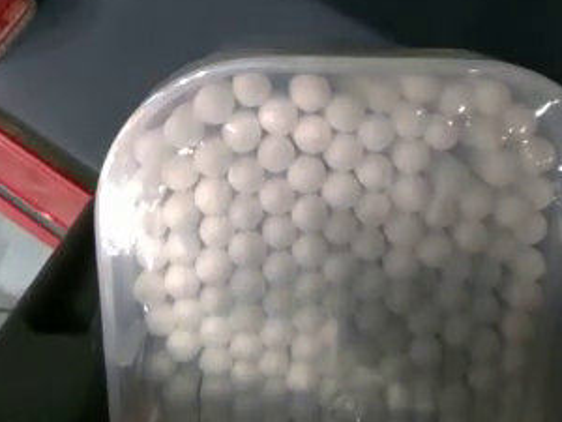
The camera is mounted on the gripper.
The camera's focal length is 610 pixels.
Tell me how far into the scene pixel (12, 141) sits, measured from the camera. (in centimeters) Around 29.0 cm.
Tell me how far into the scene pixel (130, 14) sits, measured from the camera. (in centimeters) Around 30.2 cm.
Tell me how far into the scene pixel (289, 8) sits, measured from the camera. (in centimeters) Around 30.3 cm.
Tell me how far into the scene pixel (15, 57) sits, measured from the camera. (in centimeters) Around 29.5 cm.
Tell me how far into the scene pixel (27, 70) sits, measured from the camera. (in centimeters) Around 29.3 cm.
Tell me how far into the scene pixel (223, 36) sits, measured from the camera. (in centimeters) Around 29.8 cm.
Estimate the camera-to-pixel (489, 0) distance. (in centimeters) Around 30.6 cm.
